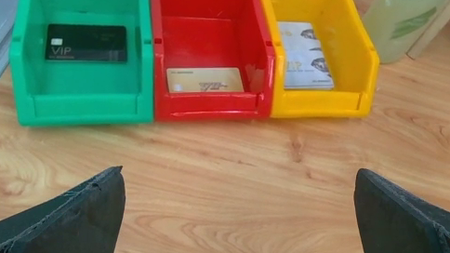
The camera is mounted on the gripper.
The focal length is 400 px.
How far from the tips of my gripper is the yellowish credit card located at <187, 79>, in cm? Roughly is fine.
Roughly 32 cm

